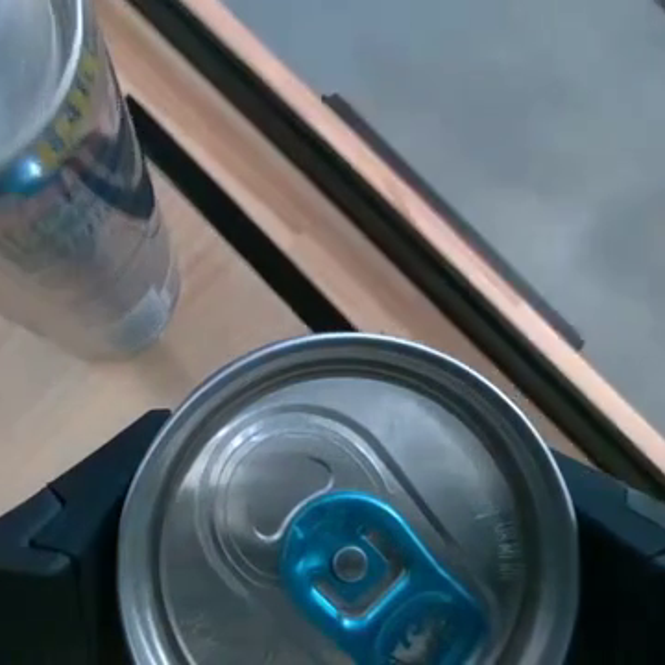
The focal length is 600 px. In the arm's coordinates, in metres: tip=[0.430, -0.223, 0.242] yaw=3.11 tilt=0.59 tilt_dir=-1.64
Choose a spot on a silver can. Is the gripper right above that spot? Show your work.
Silver can: at (346, 508)
Spot straight below the gripper: (331, 433)
Error right in the picture ≈ -0.003 m
Error up in the picture ≈ -0.011 m
Picture right, in the arm's axes = (cos(yaw), sin(yaw)) = (cos(3.11), sin(3.11)) = (-1.000, 0.032)
Picture up, in the arm's axes = (-sin(yaw), cos(yaw)) = (-0.032, -1.000)
Move = error right * picture right + error up * picture up = -0.003 * (-1.000, 0.032) + (-0.011) * (-0.032, -1.000) = (0.003, 0.011) m
Target = tip + move = (0.430, -0.223) + (0.003, 0.011) = (0.433, -0.212) m
Length of the move = sqrt(0.003^2 + 0.011^2) = 0.011 m
Lined up (within 0.02 m)? 0.011 < 0.02, so yes
